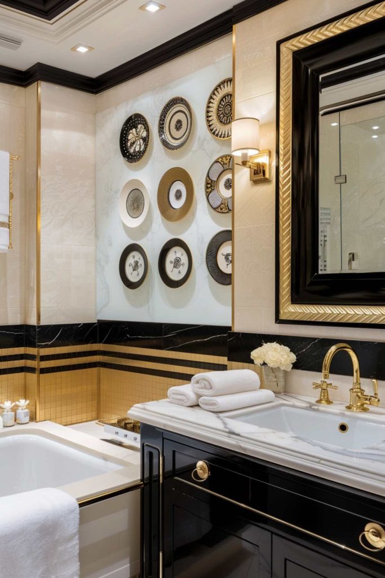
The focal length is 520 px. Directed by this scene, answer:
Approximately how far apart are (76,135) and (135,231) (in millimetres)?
775

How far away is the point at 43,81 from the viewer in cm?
312

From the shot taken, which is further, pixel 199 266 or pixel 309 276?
pixel 199 266

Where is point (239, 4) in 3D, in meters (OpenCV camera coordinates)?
(0.21, -1.27, 2.33)

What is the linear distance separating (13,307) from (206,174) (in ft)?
4.77

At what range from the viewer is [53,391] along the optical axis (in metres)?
3.15

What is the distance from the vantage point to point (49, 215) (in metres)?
3.14

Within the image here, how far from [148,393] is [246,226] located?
3.87 feet

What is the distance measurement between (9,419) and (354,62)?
98.7 inches

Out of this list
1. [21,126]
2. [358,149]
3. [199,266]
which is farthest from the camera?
[21,126]

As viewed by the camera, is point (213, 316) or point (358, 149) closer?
point (358, 149)

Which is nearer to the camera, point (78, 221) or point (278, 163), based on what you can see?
point (278, 163)

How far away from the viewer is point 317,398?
1969mm

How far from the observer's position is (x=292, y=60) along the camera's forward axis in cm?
210

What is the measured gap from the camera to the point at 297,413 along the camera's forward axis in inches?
73.2

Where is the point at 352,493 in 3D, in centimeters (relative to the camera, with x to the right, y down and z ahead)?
(38, 48, 123)

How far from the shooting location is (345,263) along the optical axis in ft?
6.30

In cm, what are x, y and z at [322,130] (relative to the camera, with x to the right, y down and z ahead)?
(50, -60, 199)

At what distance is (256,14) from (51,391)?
7.56 ft

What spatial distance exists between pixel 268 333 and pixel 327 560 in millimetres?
1031

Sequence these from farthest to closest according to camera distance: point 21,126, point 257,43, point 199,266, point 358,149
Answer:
point 21,126
point 199,266
point 257,43
point 358,149

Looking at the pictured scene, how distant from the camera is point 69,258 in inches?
127

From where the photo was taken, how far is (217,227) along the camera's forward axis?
257 cm
